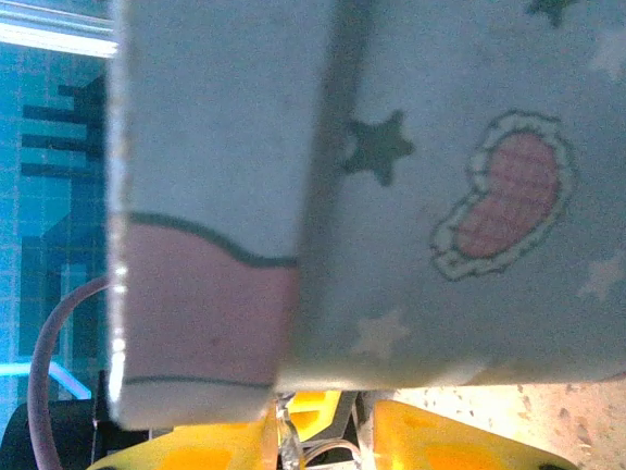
1. Destination is the tin at <458, 161>. Moving the thin silver key at <286, 429> there: closer to the camera or farther from the camera?
closer
2. what vertical direction in the picture gets the gripper away from the thin silver key at <286, 429>, down or up?
up
3. Horizontally in the image, is the thin silver key at <286, 429> on the left or the right of the tin at <458, 161>?
left
